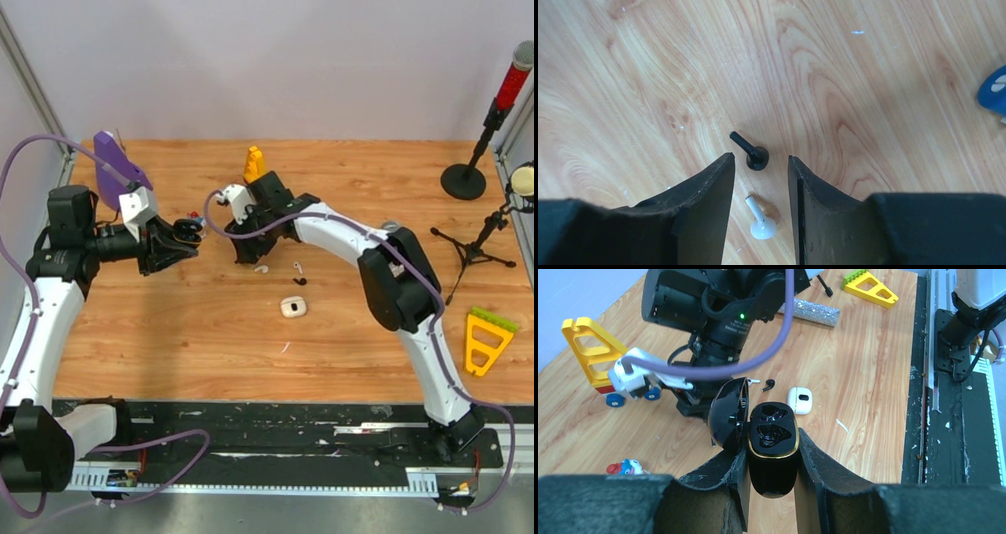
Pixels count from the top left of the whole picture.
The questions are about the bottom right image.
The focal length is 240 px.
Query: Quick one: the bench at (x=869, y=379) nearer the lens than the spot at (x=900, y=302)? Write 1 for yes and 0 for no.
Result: 1
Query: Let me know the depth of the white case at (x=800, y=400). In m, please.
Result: ~0.428 meters
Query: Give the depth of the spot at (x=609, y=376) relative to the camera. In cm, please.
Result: ~26.4 centimeters
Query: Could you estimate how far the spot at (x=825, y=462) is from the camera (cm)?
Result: ~9.1 centimeters
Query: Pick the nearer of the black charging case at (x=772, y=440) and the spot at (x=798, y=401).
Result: The black charging case at (x=772, y=440)
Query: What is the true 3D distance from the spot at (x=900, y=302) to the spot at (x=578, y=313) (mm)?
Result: ~755 millimeters
